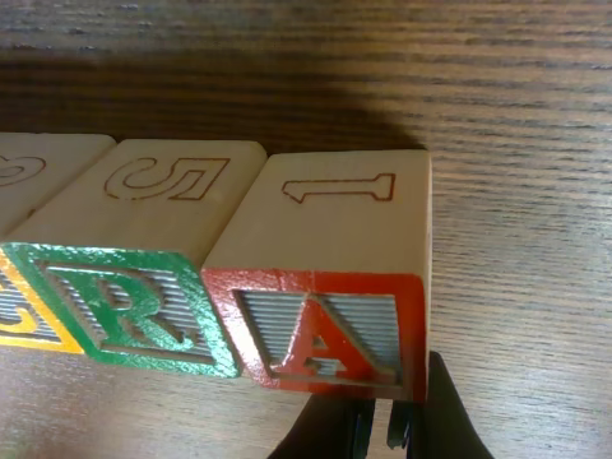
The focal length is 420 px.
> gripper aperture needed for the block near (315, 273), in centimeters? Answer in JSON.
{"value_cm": 3.0}
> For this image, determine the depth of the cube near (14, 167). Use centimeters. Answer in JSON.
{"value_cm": 7.3}
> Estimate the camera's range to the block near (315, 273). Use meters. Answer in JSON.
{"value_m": 0.052}
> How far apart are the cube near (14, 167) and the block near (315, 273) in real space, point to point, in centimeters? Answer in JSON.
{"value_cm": 6.3}
